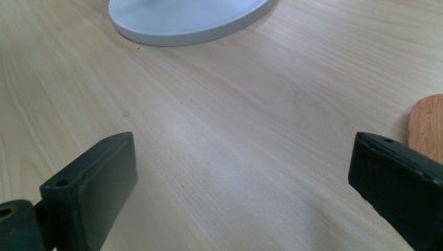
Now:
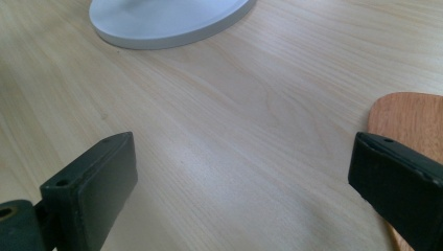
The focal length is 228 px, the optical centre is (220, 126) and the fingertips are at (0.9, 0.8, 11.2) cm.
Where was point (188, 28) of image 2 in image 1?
[210, 25]
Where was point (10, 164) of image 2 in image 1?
[34, 161]
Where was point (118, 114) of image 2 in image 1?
[140, 112]
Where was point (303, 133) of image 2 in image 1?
[335, 135]
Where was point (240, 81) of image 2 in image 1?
[266, 79]
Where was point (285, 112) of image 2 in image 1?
[315, 113]
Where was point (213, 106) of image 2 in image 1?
[239, 105]
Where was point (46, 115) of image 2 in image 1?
[68, 112]
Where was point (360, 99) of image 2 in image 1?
[397, 101]
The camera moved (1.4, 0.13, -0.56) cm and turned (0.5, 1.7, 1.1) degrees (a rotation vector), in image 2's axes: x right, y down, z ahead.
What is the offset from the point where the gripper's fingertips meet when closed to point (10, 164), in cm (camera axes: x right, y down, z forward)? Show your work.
Same point in image 1: (34, 161)
Lens distortion: small
Corrected for the turn = (34, 161) rotated by (-0.5, -1.7, -1.1) degrees = (23, 168)
Shift in x = 23 - 10 = 13 px
Pixels from centre = 23 - 220 = -197 px
Depth = (focal length × move right - pixels from centre × move ahead) / shift = (228 × 1.4 - (-197) × (-0.56)) / 13 = (319.2 - 110.32) / 13 = 208.88 / 13 = 16.1 cm
Right of the camera ≈ -15.0 cm
Down from the camera ≈ 2.8 cm
Offset = (right, down, depth) - fingertips = (-15.0, 2.8, 16.1) - (0.9, 0.8, 11.2) = (-15.9, 2.0, 4.9) cm
Between the fingers? no
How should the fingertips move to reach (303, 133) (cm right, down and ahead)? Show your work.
Same point in image 1: (335, 135)
Lens distortion: small
Corrected for the turn = (335, 135) rotated by (-0.5, -1.7, -1.1) degrees = (327, 135)
Shift in x = 327 - 303 = 24 px
Pixels from centre = 327 - 220 = 107 px
Depth = (focal length × move right - pixels from centre × move ahead) / shift = (228 × 1.4 - 107 × (-0.56)) / 24 = (319.2 - (-59.92)) / 24 = 379.12 / 24 = 15.8 cm
Right of the camera = (x - centre x) × depth / focal length = (303 - 220) × 15.8 / 228 = 5.8 cm
Down from the camera = (y - centre y) × depth / focal length = (133 - 126) × 15.8 / 228 = 0.5 cm
Offset = (right, down, depth) - fingertips = (5.8, 0.5, 15.8) - (0.9, 0.8, 11.2) = (4.9, -0.3, 4.6) cm
Between the fingers? no
